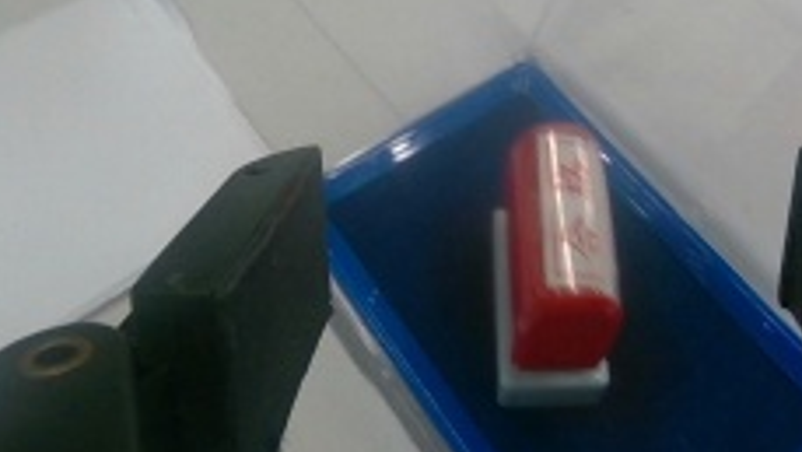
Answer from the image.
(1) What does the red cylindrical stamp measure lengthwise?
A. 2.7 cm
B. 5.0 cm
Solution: B
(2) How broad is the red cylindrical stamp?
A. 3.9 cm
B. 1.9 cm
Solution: B
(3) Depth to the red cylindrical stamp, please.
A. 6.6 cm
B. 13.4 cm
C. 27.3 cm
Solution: B
